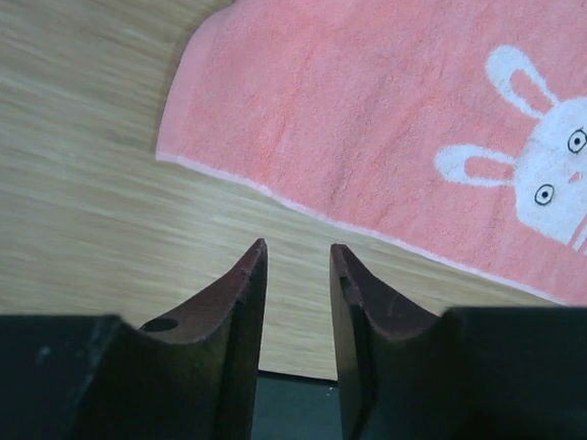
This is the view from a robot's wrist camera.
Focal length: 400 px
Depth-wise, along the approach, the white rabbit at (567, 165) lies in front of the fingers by 15.9 cm.
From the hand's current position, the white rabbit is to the right.
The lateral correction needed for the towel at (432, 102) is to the right.
